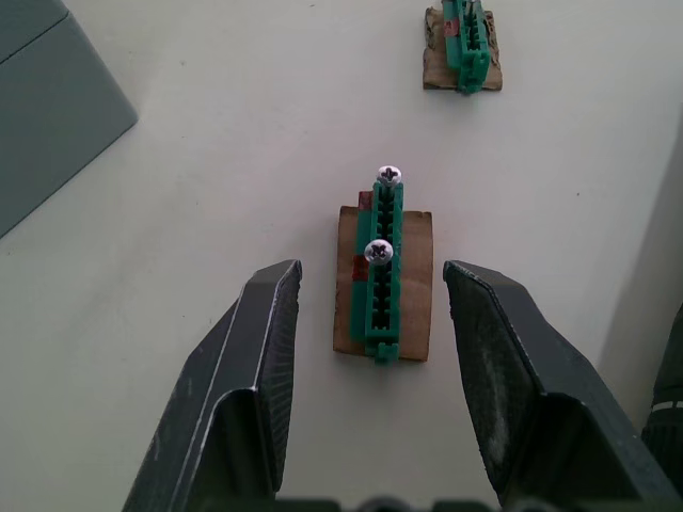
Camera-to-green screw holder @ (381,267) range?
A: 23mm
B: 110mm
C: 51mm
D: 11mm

B

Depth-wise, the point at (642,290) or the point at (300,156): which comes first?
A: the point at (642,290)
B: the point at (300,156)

A

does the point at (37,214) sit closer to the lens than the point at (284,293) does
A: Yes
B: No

B

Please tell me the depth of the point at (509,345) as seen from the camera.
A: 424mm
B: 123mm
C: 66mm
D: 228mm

C

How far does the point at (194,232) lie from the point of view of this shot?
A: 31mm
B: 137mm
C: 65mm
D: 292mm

B

